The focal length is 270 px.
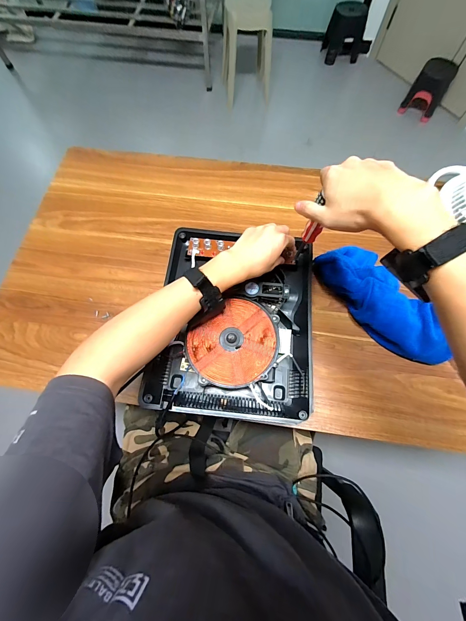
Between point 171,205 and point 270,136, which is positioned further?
point 270,136

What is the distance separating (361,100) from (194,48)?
48.28 inches

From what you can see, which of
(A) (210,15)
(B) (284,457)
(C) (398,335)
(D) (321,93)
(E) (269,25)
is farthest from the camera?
(D) (321,93)

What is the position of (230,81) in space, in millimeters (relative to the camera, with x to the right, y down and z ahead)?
(-14, -1529, 1811)

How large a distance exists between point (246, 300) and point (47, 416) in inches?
13.11

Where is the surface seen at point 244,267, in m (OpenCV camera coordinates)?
(0.017, -0.065, 0.406)

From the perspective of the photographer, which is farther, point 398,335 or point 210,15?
point 210,15

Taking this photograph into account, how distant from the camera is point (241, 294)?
1.650ft

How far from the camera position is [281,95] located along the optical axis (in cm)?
202.7

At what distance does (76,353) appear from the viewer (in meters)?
0.313

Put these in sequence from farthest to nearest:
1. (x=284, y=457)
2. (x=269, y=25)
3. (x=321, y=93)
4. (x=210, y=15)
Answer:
(x=321, y=93) > (x=210, y=15) > (x=269, y=25) > (x=284, y=457)

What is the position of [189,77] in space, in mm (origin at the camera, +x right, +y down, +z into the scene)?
(-305, -1636, 1907)

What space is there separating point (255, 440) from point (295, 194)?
579mm

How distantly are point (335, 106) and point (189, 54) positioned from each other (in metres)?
1.088

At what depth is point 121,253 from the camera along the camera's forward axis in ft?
1.908

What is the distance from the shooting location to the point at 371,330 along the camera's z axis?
50.1cm

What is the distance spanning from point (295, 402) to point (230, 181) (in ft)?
1.709

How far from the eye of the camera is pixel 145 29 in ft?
5.749

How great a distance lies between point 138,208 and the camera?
0.625 m

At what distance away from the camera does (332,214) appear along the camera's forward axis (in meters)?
0.313

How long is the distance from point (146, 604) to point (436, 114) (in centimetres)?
277.3

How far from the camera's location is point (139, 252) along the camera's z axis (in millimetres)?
584

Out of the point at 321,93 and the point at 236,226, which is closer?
the point at 236,226
